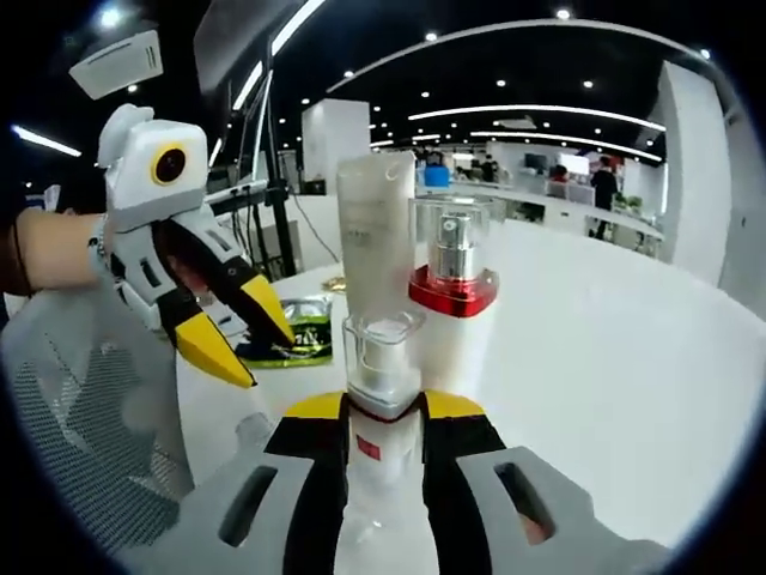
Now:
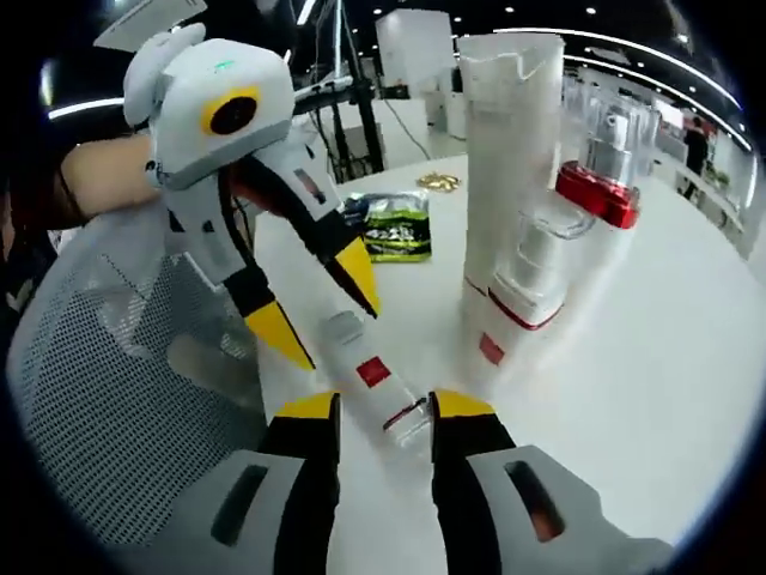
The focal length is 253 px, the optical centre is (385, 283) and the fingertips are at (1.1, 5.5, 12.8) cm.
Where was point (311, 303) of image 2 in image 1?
[227, 413]
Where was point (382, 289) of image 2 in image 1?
[288, 392]
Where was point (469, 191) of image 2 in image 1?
[347, 301]
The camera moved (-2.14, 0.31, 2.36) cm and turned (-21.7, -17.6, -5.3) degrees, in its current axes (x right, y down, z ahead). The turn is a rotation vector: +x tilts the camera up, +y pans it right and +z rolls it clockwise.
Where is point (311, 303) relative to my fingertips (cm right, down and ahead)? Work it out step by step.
Same point in image 1: (227, 413)
Lens distortion: too large to triangulate
Estimated depth ≈ 21.9 cm
Right of the camera ≈ -6.6 cm
Down from the camera ≈ 1.8 cm
Offset = (right, down, depth) − fingertips = (-6.6, 1.8, 21.9) − (1.1, 5.5, 12.8) = (-7.7, -3.7, 9.1) cm
Between the fingers? no
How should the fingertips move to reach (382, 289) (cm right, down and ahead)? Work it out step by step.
Same point in image 1: (288, 392)
Lens distortion: too large to triangulate
Estimated depth ≈ 22.1 cm
Right of the camera = (x − centre x) × depth / focal length = (382 − 385) × 22.1 / 253 = -0.3 cm
Down from the camera = (y − centre y) × depth / focal length = (289 − 283) × 22.1 / 253 = 0.5 cm
Offset = (right, down, depth) − fingertips = (-0.3, 0.5, 22.1) − (1.1, 5.5, 12.8) = (-1.4, -5.0, 9.3) cm
Between the fingers? no
